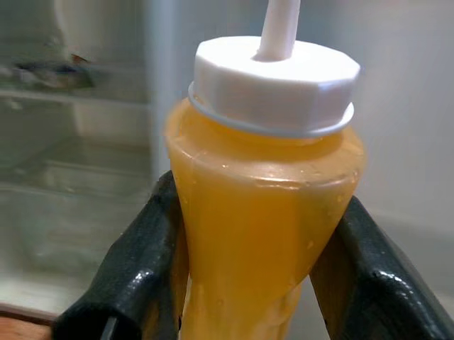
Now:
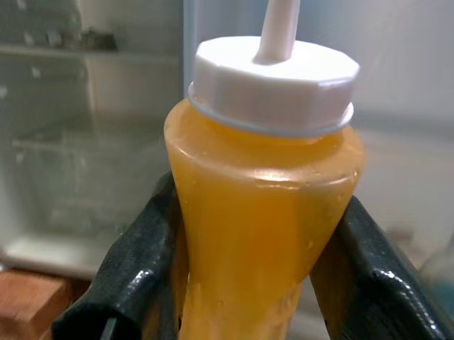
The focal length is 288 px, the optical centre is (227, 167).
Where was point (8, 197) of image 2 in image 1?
out of view
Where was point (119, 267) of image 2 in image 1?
on the gripper
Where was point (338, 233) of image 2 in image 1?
on the gripper
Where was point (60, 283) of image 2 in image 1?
[45, 328]
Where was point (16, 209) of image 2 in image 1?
out of view
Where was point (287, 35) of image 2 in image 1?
on the gripper
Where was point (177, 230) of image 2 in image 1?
on the gripper
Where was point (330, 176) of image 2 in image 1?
on the gripper
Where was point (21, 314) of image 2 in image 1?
out of view
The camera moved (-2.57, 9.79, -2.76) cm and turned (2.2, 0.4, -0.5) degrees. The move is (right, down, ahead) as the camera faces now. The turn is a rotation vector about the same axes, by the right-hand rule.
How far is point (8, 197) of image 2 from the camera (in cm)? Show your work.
In image 1: out of view, so can't triangulate
Estimated depth ≈ 57.1 cm
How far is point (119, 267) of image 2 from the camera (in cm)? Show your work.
In image 1: it moves with the camera, so can't triangulate
Estimated depth ≈ 5.5 cm
